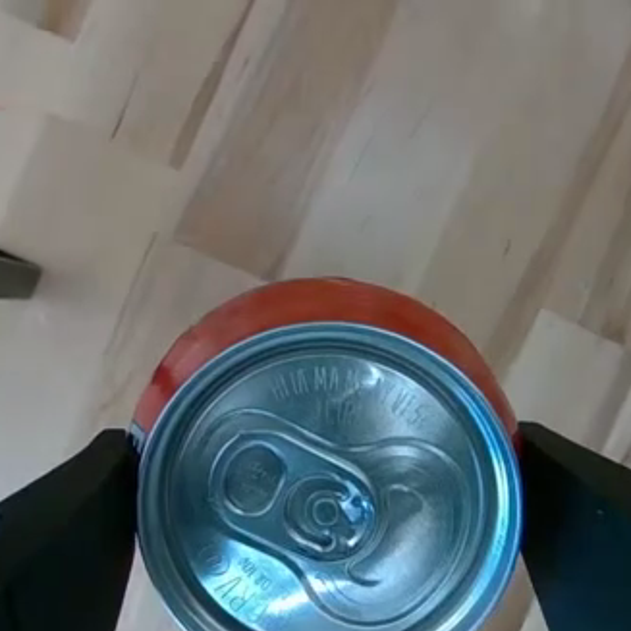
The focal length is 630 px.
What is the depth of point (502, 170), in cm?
21.2
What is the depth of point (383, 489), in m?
0.092
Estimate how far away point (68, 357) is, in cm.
20.3
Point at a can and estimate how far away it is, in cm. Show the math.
Position in the image: (332, 493)
Endpoints: (139, 494), (519, 474)
Span in pixels = √((519 - 139)² + (494 - 474)²) = 381 px
True span ≈ 5.6 cm
Distance from the camera = focal length × true span / span in pixels = 630 × 5.6 / 381 = 9.3 cm
